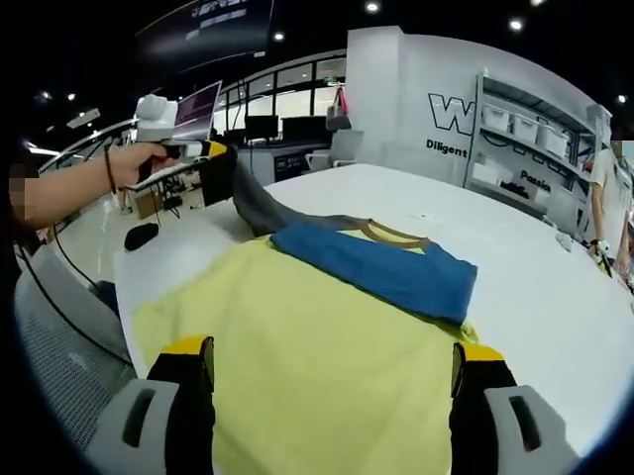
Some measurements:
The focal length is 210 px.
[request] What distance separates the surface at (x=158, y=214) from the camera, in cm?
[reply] ~246.1 cm
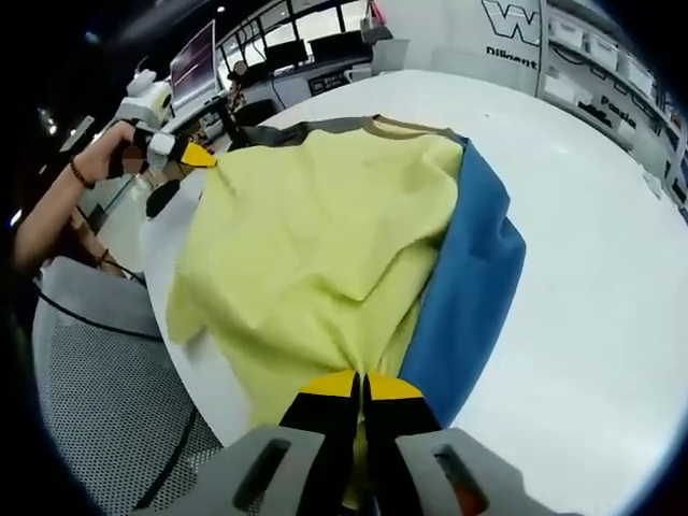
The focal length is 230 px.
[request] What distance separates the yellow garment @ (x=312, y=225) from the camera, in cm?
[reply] ~16.8 cm
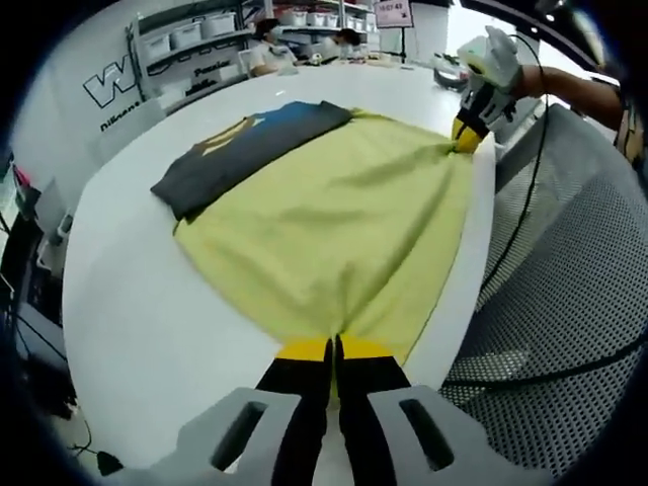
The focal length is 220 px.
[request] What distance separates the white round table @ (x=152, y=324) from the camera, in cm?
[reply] ~12.5 cm
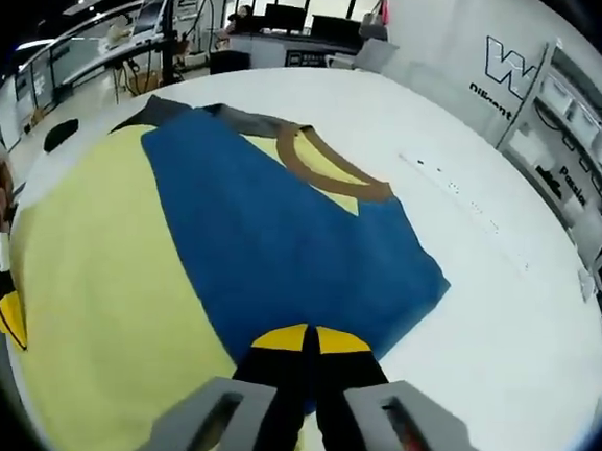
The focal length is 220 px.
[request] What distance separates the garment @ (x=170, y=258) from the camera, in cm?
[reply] ~13.0 cm
